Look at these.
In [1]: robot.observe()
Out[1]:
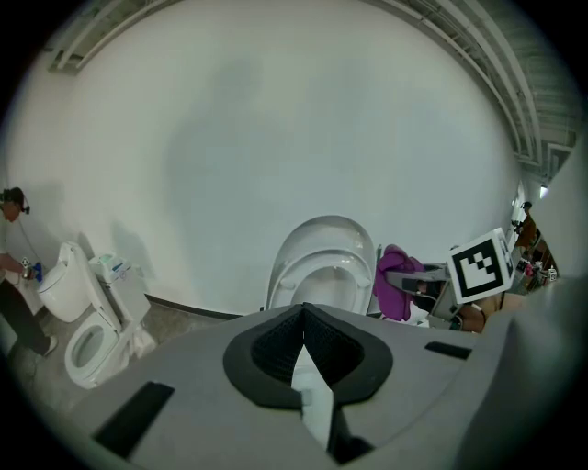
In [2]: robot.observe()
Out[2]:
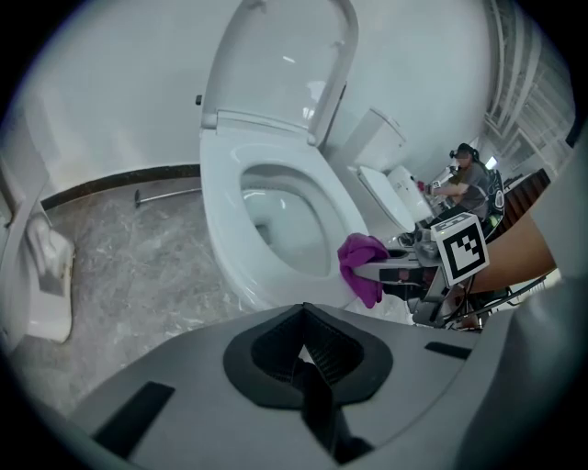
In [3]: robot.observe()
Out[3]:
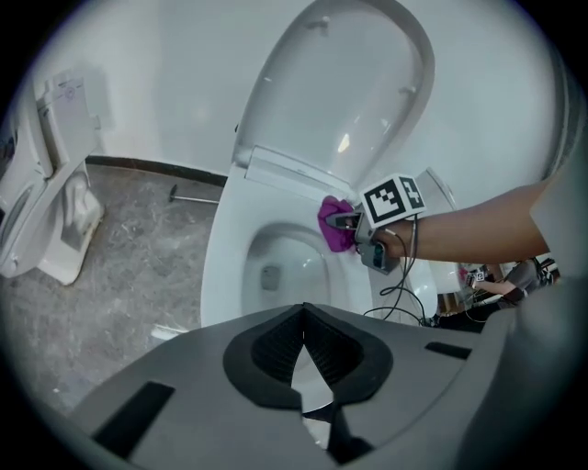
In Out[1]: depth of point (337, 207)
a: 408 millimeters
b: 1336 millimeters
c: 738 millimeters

c: 738 millimeters

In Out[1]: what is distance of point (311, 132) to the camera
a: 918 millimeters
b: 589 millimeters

b: 589 millimeters

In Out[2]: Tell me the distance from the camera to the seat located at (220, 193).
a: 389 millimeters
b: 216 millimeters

b: 216 millimeters

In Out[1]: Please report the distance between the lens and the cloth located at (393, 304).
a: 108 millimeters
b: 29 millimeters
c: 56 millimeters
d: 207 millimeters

d: 207 millimeters

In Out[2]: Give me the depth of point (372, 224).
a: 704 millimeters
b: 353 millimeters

a: 704 millimeters

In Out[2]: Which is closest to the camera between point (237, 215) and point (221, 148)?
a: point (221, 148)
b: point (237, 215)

b: point (237, 215)

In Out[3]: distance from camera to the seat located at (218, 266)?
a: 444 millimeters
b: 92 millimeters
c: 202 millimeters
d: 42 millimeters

c: 202 millimeters

